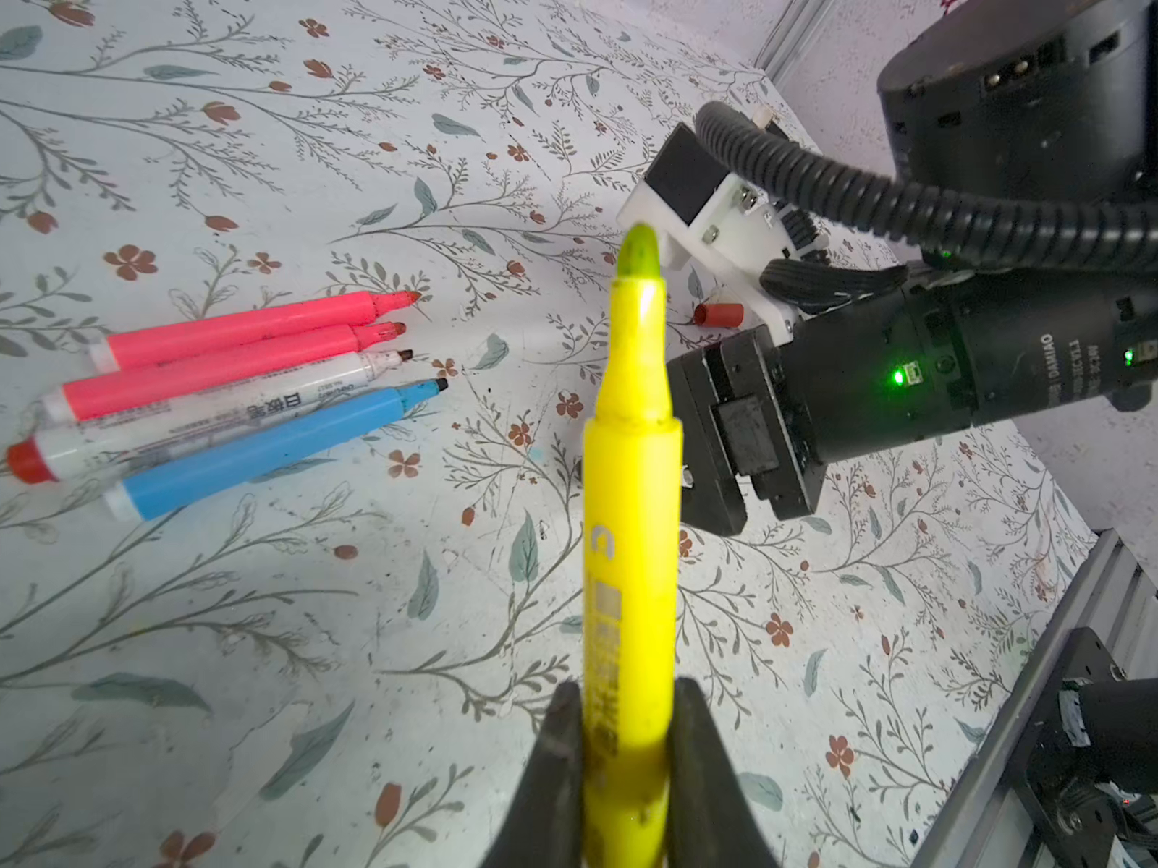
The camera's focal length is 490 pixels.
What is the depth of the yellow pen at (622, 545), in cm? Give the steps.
True span: about 1.3 cm
Opposite edges: (585, 545), (677, 547)
Apparent span = sqrt((677 - 585)^2 + (547 - 545)^2) = 92 px
Distance = focal length * true span / apparent span = 490 * 1.3 / 92 = 6.9 cm
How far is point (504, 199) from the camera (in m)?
0.33
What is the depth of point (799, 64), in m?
0.72
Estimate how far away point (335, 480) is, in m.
0.21
